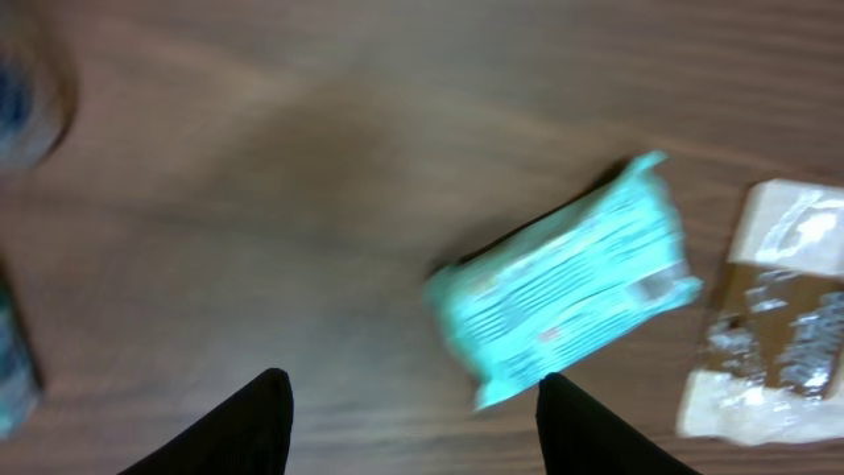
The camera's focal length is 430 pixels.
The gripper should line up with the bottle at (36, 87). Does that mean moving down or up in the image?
up

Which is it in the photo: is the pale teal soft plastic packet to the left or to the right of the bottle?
right

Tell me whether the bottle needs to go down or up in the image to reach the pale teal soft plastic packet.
down

